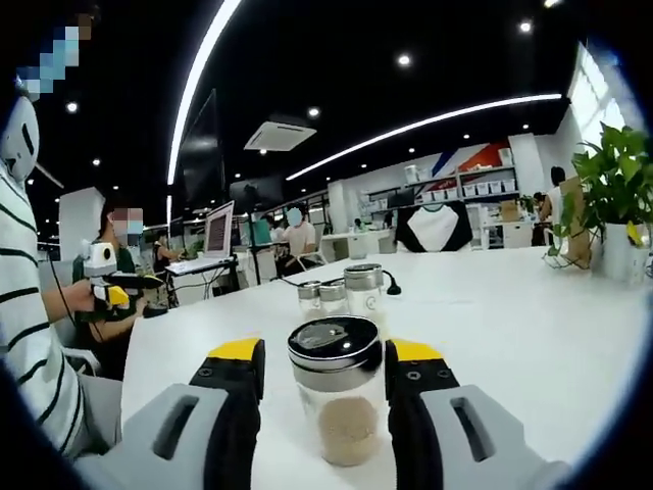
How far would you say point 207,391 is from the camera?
0.049 meters

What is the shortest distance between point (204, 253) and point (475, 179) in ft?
16.770

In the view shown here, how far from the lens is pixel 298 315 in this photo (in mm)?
460

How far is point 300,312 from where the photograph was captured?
47.8cm

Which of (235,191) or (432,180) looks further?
(432,180)

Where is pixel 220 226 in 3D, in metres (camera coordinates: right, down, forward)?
(-0.476, -0.084, 0.905)

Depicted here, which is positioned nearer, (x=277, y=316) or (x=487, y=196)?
(x=277, y=316)

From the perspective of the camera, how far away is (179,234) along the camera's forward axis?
3.656 meters

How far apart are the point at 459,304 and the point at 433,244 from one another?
848 millimetres

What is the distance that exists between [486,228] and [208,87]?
11.856 ft

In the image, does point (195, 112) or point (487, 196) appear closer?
point (195, 112)

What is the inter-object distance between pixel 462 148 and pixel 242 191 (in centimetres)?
489.9

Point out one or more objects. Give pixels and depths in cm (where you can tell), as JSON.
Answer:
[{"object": "white oval table", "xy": [531, 316]}, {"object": "dark metal shaker lid", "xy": [337, 341], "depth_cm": 10.4}]

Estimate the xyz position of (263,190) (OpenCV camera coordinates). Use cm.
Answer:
(-64.2, -57.2, 216.2)

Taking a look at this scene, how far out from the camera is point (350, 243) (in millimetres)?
3622

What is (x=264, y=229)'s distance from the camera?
203.9 cm

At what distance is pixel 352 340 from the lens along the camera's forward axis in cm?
10.3

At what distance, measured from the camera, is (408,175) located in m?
4.891
